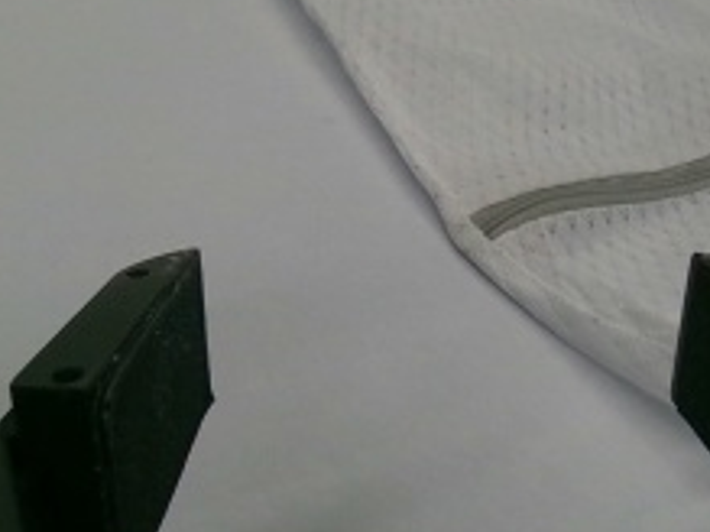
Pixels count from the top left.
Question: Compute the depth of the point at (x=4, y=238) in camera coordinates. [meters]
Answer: Close to 0.198 meters.

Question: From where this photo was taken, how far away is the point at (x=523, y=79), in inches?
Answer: The depth is 10.6 inches.

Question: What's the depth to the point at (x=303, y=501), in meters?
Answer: About 0.156 meters.

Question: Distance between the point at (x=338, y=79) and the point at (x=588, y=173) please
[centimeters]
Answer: 9.7 centimeters

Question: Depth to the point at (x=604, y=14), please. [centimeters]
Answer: Close to 31.0 centimeters.

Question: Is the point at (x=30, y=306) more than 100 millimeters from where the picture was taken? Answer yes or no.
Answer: yes

